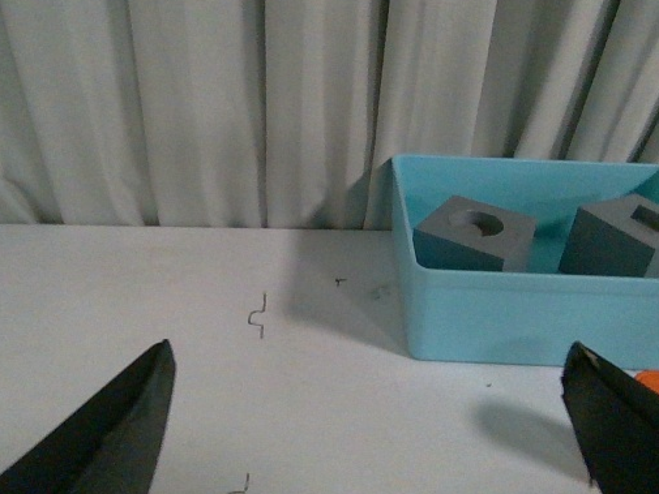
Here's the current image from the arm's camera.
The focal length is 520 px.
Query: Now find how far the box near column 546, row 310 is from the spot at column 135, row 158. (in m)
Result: ~0.463 meters
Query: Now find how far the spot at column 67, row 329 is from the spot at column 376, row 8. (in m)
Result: ~0.435 meters
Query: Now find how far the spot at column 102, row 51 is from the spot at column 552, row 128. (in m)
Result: ~0.495 meters
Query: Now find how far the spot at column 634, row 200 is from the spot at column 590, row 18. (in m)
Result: ~0.198 meters
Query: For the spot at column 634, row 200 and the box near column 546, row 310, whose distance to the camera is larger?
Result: The farther one is the spot at column 634, row 200.
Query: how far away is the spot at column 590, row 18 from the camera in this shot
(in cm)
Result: Somewhere near 52.4 centimeters.
